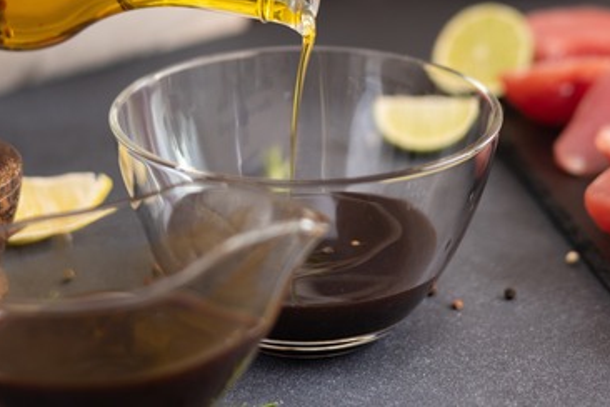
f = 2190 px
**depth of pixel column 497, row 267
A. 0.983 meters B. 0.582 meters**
A

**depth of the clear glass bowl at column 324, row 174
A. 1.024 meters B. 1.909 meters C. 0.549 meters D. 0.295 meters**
A

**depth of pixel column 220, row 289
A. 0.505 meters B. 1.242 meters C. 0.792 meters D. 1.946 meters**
C

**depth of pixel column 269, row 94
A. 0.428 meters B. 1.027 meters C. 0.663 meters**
B

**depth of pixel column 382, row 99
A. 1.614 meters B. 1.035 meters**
B

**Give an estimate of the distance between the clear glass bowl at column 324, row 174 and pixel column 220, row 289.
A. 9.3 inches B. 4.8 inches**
A

